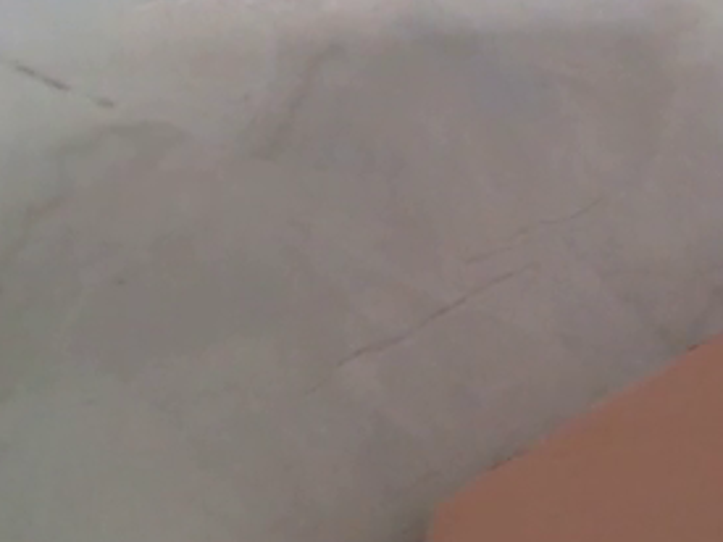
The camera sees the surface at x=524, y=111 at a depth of 10.2 in.
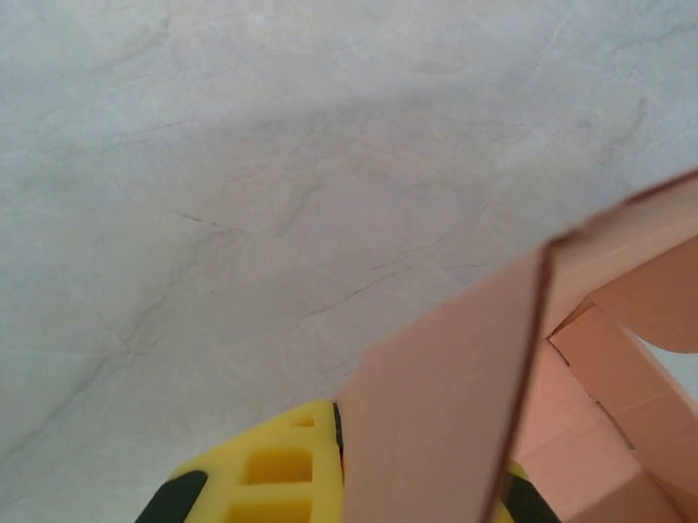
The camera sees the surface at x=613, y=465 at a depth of 6.9 in.
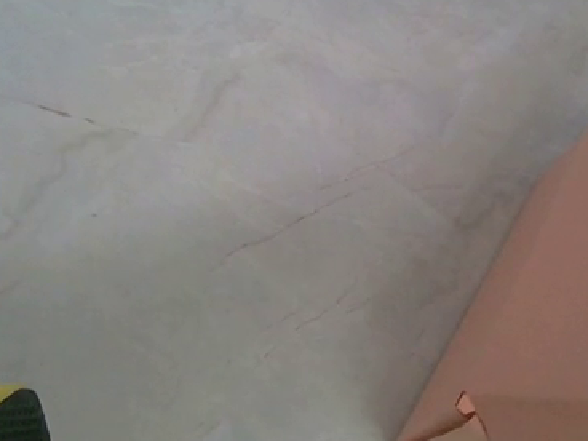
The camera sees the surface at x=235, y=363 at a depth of 7.5 in.
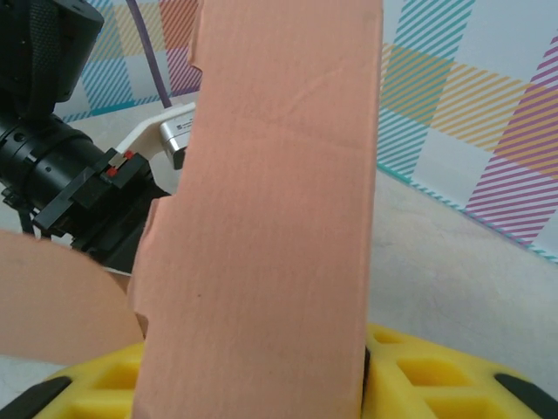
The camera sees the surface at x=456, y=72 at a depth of 16.5 in.
